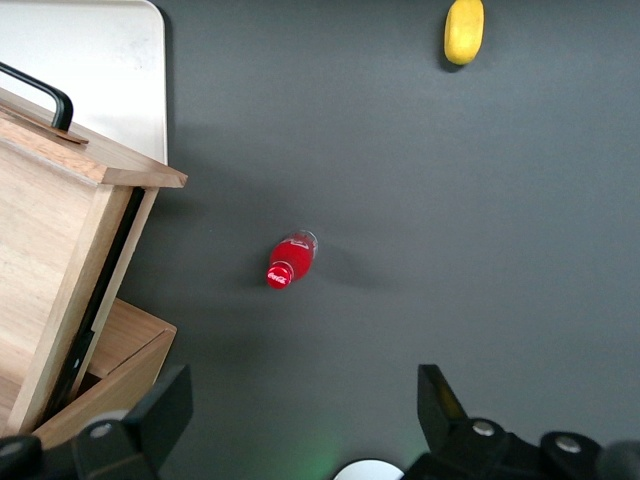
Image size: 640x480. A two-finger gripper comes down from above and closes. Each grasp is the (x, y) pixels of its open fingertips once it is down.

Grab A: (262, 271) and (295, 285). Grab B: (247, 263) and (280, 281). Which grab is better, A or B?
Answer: A

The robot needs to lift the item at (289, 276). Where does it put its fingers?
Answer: [[255, 280], [310, 279]]

